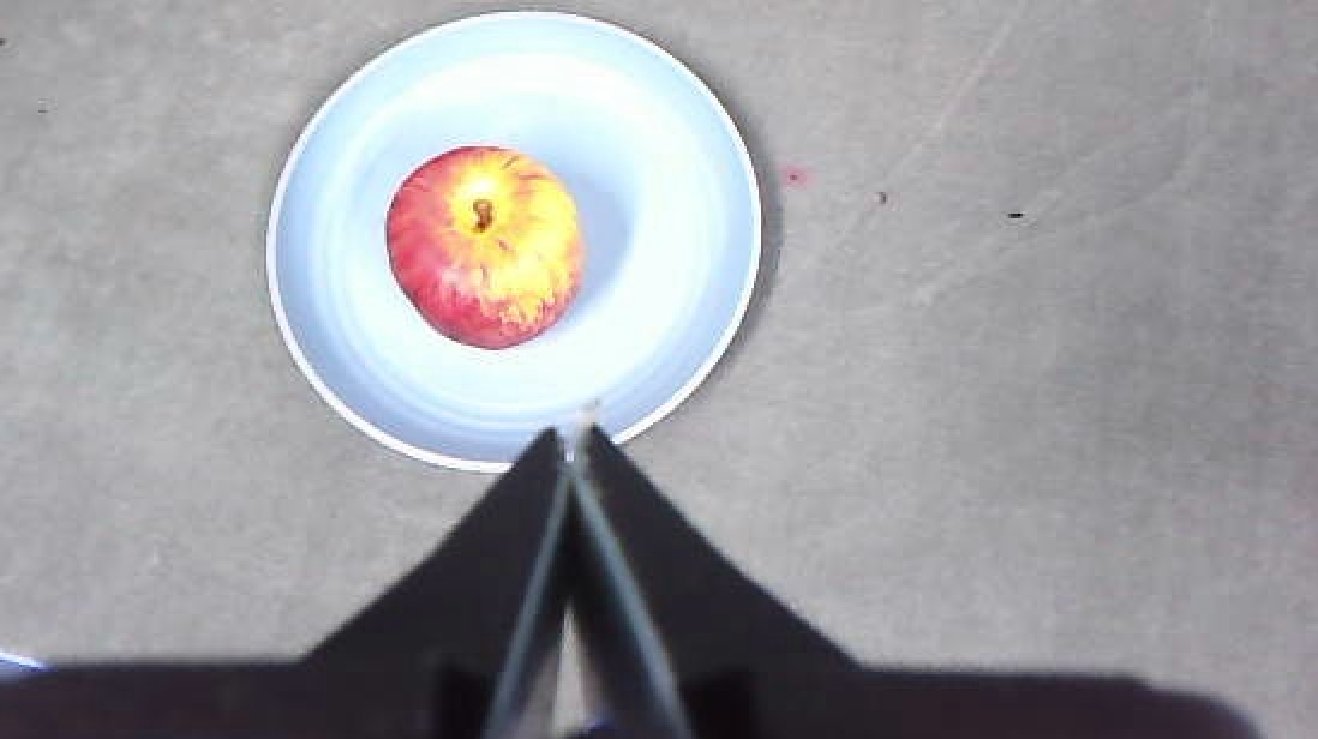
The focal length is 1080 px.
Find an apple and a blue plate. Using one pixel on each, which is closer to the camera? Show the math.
Apple: at (486, 238), depth ≈ 38.2 cm
Blue plate: at (570, 92), depth ≈ 47.7 cm
Depths: 38.2 < 47.7
Answer: apple
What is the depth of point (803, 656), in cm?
7.9
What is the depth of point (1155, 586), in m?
0.39
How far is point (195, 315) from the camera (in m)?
0.46
